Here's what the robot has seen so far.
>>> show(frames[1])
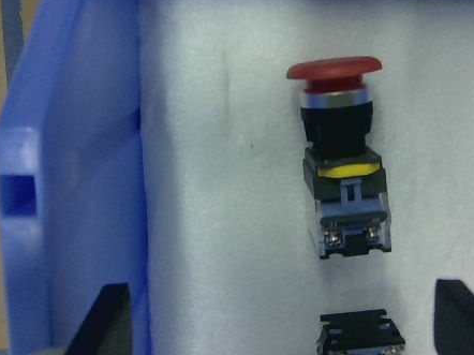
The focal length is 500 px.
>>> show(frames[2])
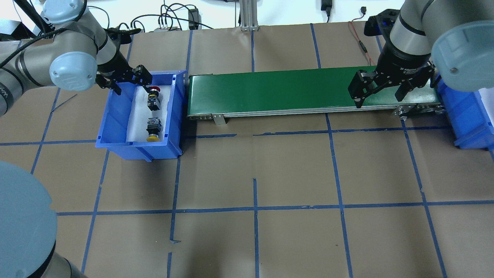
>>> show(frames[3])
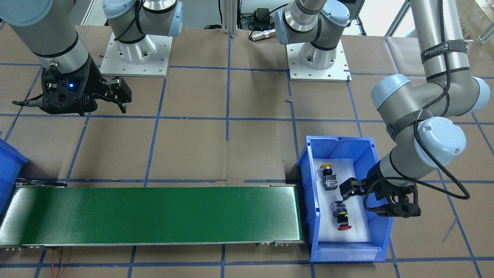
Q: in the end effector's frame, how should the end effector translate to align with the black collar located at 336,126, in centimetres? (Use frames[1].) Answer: right by 2.5 and up by 4.9
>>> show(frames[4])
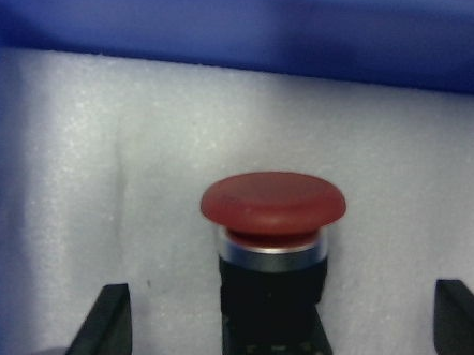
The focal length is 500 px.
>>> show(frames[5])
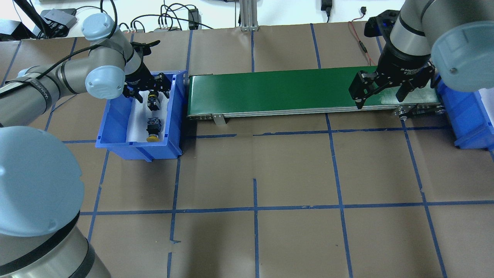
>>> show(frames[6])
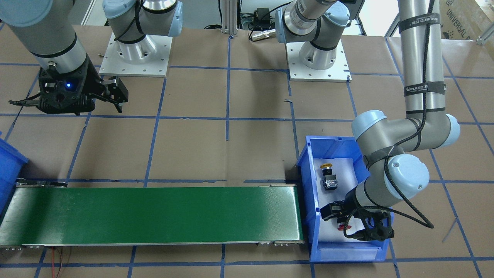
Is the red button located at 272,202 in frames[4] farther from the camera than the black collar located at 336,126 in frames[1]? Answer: No.
